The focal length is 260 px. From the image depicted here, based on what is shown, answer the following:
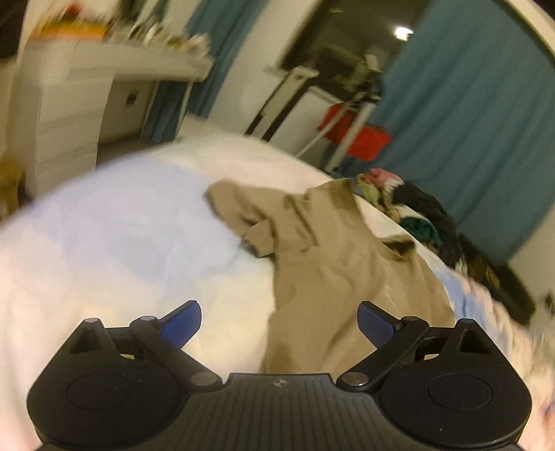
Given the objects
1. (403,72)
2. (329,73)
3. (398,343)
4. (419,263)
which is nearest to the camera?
(398,343)

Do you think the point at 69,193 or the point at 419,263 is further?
the point at 419,263

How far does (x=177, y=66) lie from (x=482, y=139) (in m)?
1.858

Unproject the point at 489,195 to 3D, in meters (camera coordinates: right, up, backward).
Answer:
(1.424, 0.299, -1.302)

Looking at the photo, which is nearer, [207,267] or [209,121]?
[207,267]

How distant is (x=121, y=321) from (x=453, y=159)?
176.0cm

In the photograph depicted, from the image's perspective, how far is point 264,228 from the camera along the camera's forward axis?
32.7cm

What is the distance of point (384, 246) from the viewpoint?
0.460 metres

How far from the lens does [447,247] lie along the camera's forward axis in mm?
1171

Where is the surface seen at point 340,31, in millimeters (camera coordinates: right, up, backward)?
(409, 1402, -1282)

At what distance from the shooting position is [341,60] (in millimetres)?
1379

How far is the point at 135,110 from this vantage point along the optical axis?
1.411 meters

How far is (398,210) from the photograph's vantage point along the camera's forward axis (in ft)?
3.887

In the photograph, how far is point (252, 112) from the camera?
1567 millimetres

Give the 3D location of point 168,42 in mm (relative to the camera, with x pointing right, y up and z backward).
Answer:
(-627, 1108, -1035)

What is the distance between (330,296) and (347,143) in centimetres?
87.2

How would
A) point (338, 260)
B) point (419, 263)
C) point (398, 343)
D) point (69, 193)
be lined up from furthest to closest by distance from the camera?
point (419, 263), point (338, 260), point (69, 193), point (398, 343)

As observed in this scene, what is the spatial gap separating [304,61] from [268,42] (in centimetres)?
27.3

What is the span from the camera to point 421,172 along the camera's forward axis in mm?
1411

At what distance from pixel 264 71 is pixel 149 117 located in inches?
34.07

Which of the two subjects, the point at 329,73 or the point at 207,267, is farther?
the point at 329,73

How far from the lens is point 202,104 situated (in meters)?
1.516

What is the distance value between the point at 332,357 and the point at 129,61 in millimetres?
1246
